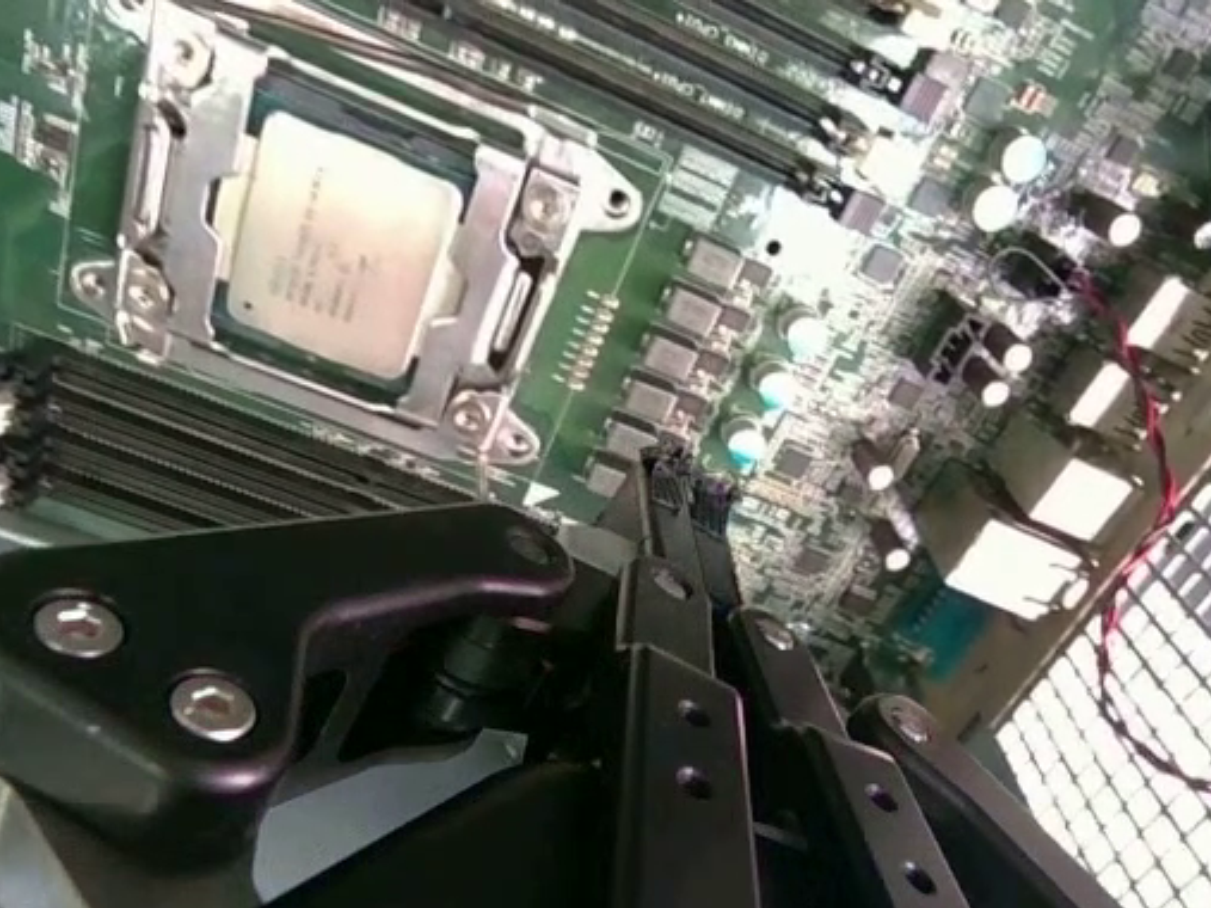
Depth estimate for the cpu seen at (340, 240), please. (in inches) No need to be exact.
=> Roughly 7 in from the viewpoint.
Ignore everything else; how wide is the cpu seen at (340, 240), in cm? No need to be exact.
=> Approximately 4 cm.
